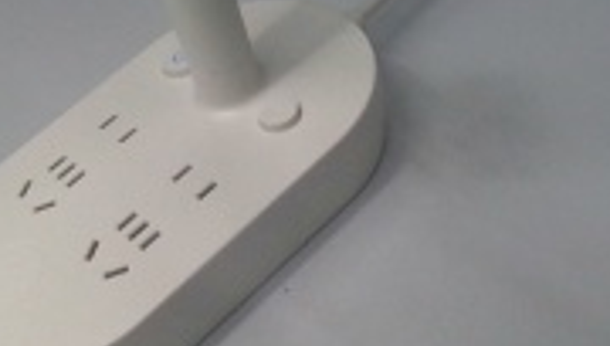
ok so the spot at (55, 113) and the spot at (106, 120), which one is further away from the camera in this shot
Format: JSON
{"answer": "spot at (55, 113)"}

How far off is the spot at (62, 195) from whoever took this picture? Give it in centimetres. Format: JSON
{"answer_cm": 24.6}

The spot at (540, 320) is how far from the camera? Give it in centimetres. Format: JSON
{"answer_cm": 21.7}

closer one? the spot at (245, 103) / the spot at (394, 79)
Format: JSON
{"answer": "spot at (245, 103)"}

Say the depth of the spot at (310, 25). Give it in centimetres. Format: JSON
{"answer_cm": 27.9}

